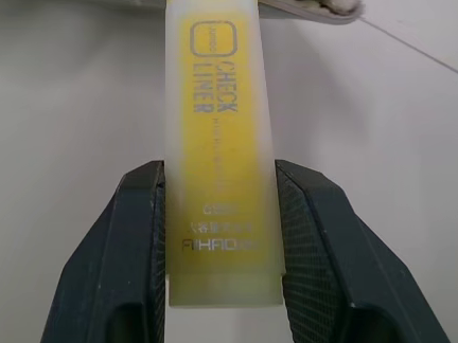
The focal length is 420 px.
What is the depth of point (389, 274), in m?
0.061
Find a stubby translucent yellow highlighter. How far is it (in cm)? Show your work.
Location: (217, 106)
Edges: (166, 110), (267, 106)
Apparent size = sqrt((267 - 166)^2 + (110 - 106)^2) = 101 px
Real size: about 2.3 cm
Distance from the camera = focal length * real size / apparent size = 420 * 2.3 / 101 = 9.6 cm
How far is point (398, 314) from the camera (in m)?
0.057
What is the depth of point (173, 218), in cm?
8.6
